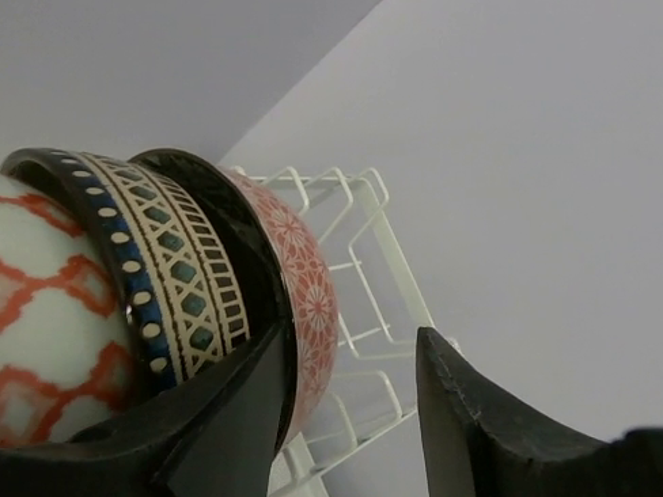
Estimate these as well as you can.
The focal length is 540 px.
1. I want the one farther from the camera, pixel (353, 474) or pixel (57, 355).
It's pixel (353, 474).
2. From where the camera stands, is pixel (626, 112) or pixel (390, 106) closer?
Pixel (626, 112) is nearer.
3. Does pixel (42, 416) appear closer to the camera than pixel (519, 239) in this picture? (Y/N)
Y
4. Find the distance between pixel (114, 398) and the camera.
117 mm from the camera.
